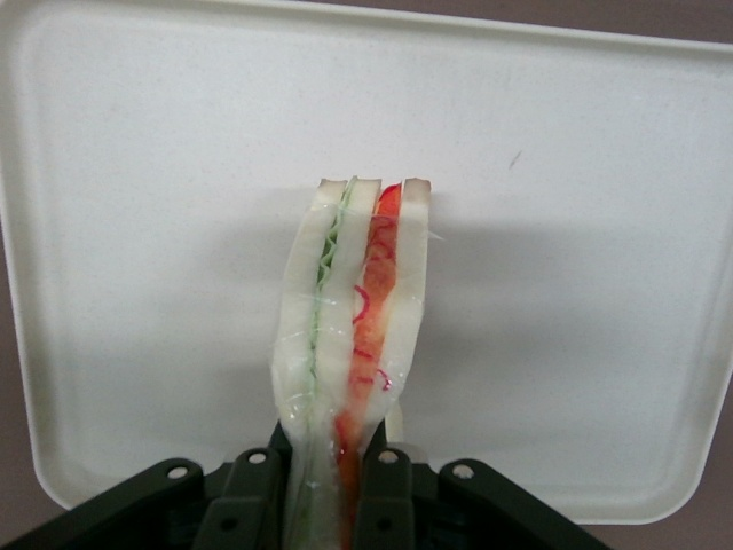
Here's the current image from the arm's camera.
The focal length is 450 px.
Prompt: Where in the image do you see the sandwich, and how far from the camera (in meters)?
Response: 356,322, 0.13 m

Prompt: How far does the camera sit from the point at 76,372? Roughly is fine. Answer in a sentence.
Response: The depth is 0.23 m.

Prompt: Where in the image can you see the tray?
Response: 596,288

